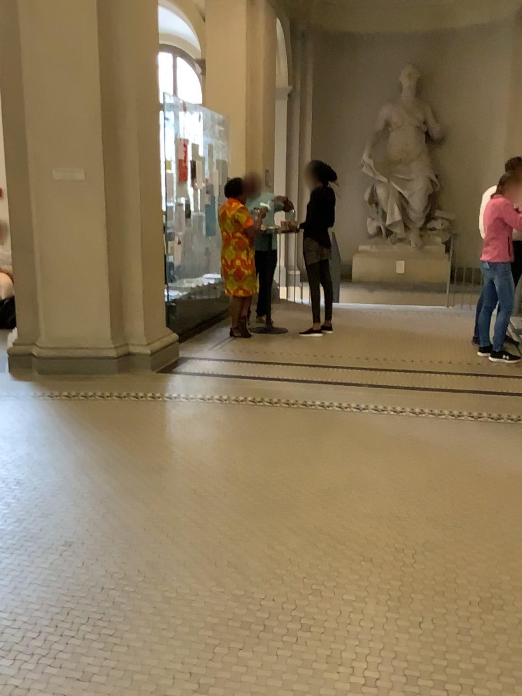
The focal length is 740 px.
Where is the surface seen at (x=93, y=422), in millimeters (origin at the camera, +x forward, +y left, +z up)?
(4692, 1067, -475)

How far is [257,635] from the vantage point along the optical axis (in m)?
2.40

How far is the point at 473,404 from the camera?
495 cm

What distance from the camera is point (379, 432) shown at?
4.53m

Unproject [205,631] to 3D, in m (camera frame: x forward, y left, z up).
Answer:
(2.41, 0.18, -0.94)

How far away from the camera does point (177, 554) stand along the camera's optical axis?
295 cm

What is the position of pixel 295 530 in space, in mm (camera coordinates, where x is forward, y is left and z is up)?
(3199, -152, -791)

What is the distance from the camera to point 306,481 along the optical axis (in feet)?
12.3

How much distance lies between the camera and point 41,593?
2633 mm

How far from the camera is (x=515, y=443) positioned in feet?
14.4

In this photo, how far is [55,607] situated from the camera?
8.34ft

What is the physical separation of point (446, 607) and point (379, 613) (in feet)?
0.80

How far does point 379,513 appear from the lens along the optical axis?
11.1ft
